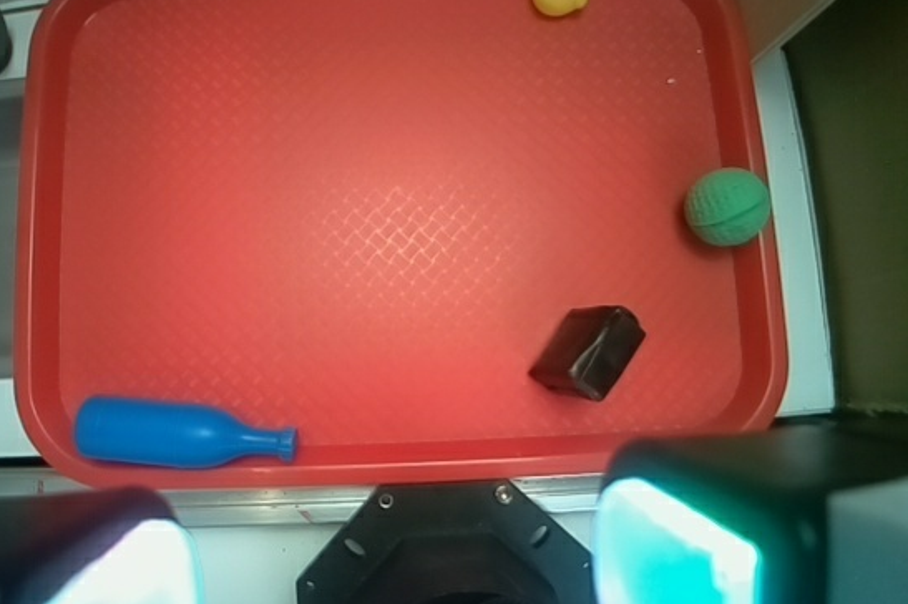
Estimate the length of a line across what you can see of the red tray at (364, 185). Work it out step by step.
Actual size ≈ 36.5 cm
Edge pixels: (18, 221), (682, 203)
Size in pixels = √((682 − 18)² + (221 − 203)²) = 664 px
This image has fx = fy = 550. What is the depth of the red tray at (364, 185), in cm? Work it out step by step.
Depth = focal length × actual size / size in pixels = 550 × 36.5 / 664 = 30.2 cm
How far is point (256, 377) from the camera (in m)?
0.291
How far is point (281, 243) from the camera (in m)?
0.298
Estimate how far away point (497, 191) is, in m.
0.302
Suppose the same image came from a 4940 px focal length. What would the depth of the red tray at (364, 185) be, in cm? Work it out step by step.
Depth = focal length × actual size / size in pixels = 4940 × 36.5 / 664 = 271.6 cm
